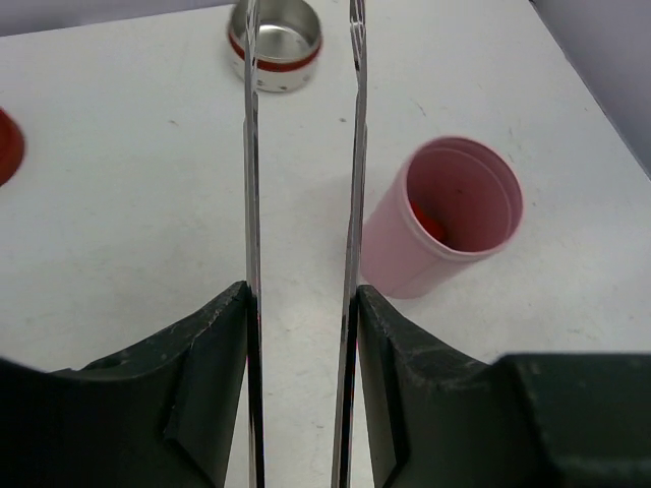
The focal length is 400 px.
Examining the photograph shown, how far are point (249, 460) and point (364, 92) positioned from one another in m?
0.444

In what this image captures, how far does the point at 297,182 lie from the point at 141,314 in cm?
22.2

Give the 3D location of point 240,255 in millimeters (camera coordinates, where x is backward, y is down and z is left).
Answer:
(-431, 8, 83)

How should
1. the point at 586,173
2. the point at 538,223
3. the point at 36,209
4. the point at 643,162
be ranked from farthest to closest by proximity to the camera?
the point at 643,162 → the point at 586,173 → the point at 538,223 → the point at 36,209

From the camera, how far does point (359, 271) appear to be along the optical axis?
43.7 centimetres

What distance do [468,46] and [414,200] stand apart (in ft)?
1.070

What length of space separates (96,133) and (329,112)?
0.911 feet

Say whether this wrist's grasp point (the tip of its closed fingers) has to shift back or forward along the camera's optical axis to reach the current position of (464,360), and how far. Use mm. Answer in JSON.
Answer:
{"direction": "back", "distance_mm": 72}

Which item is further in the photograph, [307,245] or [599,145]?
[599,145]

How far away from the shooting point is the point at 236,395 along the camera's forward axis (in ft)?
0.421

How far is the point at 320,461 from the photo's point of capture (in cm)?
37.7

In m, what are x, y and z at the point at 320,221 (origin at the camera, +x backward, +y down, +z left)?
(-0.459, -0.031, -0.003)

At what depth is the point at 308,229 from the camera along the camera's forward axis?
453 mm

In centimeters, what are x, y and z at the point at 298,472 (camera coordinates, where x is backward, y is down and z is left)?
(-37.1, 21.0, 1.8)

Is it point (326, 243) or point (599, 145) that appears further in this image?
point (599, 145)

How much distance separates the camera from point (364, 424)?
39.2 centimetres

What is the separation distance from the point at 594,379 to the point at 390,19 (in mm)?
653

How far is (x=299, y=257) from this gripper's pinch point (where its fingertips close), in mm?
291

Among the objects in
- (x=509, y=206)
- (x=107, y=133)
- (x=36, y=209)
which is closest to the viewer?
(x=509, y=206)

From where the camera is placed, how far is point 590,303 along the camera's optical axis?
47.4cm

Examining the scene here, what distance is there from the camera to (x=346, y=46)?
55.1 cm

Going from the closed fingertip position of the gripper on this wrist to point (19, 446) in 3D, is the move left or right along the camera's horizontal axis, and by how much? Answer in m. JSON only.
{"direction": "left", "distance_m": 0.026}

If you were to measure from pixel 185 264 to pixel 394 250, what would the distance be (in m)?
0.218

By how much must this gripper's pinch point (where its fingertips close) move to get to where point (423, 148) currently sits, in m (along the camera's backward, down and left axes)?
(-0.184, -0.099, -0.094)

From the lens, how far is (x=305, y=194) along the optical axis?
467mm

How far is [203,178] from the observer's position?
17.91 inches

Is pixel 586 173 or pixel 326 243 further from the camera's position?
pixel 586 173
